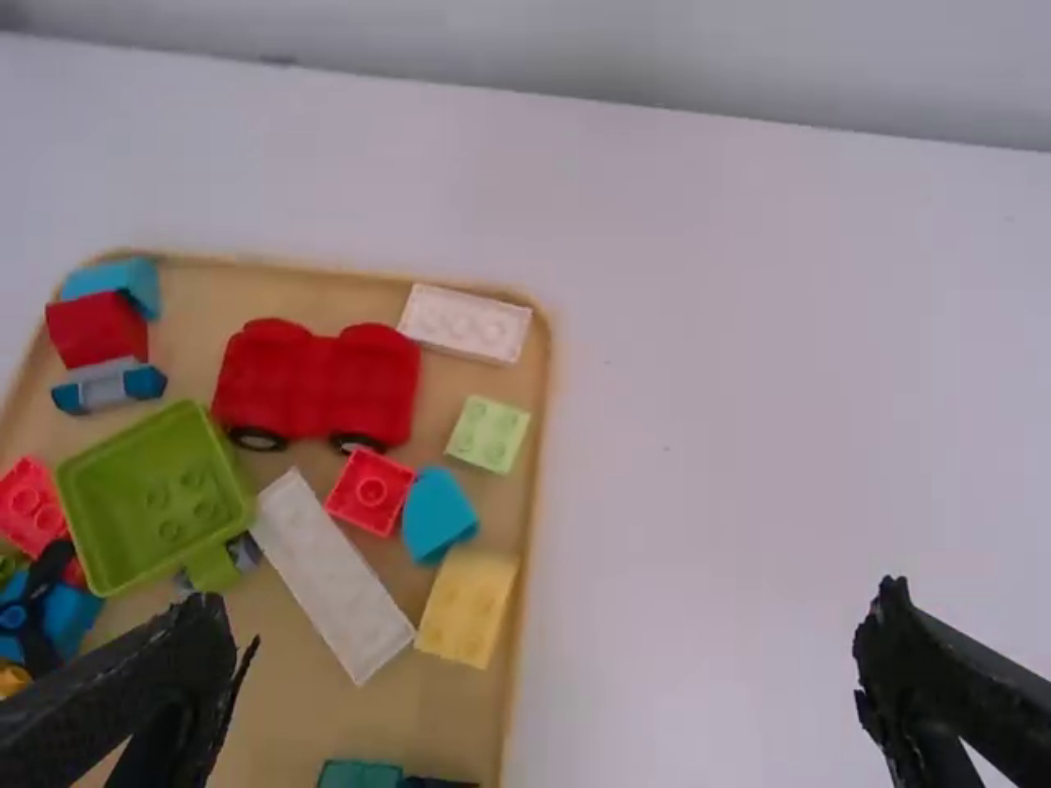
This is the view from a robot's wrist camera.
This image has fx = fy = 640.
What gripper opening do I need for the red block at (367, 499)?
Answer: It's about 31 mm across.
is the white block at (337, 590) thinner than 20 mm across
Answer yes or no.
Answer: No
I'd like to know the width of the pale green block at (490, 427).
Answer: 31 mm or so.
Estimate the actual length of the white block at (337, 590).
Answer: Best guess, 95 mm.
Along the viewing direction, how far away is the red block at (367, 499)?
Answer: Approximately 287 mm.
